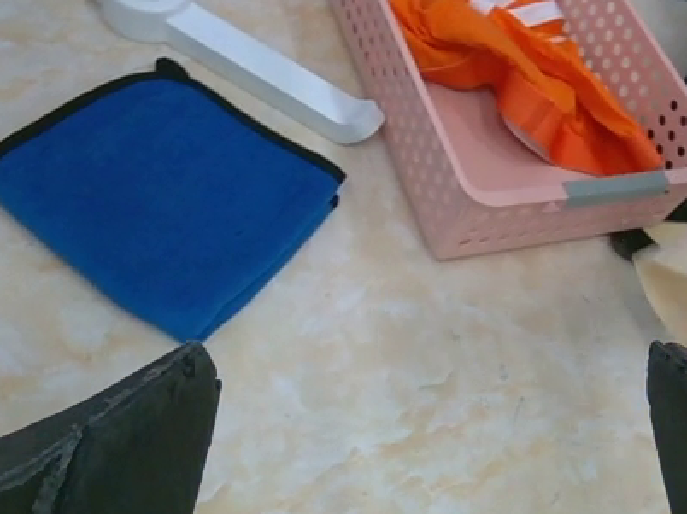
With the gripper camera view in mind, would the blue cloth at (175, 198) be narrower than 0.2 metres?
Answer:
Yes
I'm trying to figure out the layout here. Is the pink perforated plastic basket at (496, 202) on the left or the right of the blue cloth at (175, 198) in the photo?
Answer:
Right
